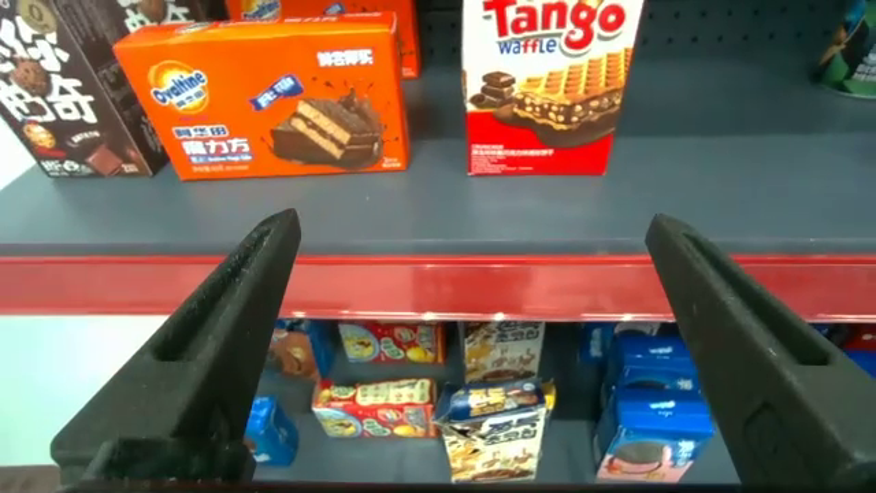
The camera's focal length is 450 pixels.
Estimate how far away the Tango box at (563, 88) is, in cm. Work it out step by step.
Actual size ≈ 10.0 cm
Edges: (463, 88), (624, 88)
Size in pixels = 624 − 463 = 161 px
Depth = focal length × actual size / size in pixels = 450 × 10.0 / 161 = 28.0 cm
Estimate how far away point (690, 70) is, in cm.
44.5
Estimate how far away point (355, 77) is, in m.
0.283
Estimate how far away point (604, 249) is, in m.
0.263
